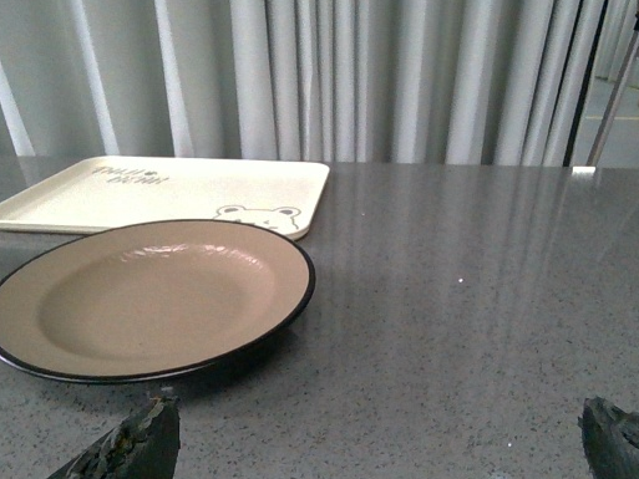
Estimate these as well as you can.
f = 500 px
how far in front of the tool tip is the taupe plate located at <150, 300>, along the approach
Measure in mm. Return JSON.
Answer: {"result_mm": 261}
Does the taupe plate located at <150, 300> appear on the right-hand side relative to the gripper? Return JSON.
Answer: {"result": false}
